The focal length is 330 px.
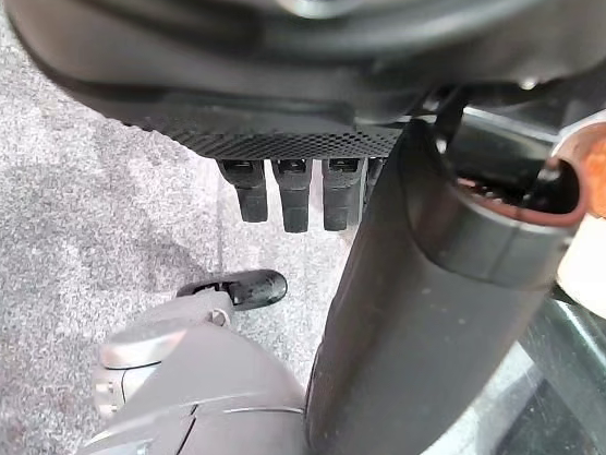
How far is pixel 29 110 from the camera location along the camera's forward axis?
563 millimetres

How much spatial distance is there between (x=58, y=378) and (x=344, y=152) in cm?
61.9

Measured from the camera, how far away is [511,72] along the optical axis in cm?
4.5

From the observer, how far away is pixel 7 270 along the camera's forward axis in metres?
0.517

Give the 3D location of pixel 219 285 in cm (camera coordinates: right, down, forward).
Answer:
(-13.8, 9.7, 53.9)

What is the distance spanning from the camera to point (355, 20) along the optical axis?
0.041 meters

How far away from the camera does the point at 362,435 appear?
3.20 inches

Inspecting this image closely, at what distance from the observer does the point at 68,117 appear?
570mm

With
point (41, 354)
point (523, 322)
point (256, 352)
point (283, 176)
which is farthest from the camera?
point (41, 354)

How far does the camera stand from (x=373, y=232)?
6.2cm

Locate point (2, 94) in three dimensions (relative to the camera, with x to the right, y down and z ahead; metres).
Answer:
(-0.488, -0.215, 0.562)

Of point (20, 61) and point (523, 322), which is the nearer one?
point (523, 322)

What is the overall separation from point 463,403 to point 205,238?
1.772 feet

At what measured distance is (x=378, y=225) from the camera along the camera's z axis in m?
0.061

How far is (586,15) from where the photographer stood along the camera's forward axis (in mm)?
40

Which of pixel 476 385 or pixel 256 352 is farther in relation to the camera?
pixel 256 352

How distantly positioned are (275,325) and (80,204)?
0.375 m

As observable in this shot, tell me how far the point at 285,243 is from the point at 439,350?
532mm

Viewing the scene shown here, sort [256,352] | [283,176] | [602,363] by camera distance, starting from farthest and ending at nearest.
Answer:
[602,363], [256,352], [283,176]

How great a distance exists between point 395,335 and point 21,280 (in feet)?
2.119

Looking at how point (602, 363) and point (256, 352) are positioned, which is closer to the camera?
point (256, 352)

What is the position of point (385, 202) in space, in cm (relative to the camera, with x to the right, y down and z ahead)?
(1.5, -0.4, 5.9)

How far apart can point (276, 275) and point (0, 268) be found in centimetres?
42.3
